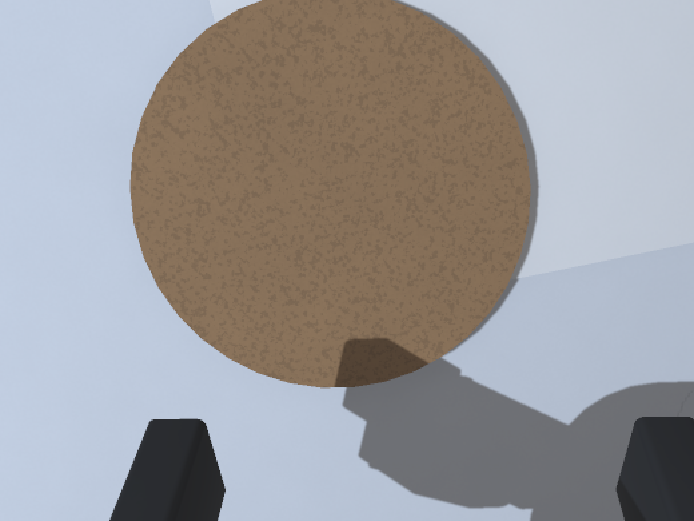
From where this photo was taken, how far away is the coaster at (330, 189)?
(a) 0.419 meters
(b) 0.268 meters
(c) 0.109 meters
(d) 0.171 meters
d
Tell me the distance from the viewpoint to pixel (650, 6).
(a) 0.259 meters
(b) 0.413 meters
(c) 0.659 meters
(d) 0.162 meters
d
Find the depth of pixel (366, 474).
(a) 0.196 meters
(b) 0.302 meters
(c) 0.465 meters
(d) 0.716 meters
a
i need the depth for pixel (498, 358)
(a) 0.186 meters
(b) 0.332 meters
a
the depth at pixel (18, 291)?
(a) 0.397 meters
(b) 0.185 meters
b
